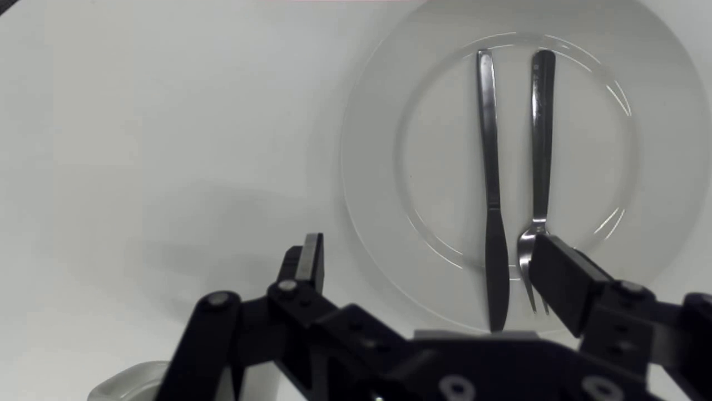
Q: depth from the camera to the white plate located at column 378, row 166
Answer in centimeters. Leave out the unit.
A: 28.1
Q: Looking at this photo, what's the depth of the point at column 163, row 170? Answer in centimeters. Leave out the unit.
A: 30.4
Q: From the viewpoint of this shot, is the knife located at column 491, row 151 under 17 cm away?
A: No
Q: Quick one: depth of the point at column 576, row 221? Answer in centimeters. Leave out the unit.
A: 28.3
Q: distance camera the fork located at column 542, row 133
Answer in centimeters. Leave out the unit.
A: 27.7
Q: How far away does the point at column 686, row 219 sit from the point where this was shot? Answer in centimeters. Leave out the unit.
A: 26.9
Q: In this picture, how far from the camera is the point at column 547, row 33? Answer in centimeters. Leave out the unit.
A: 27.8
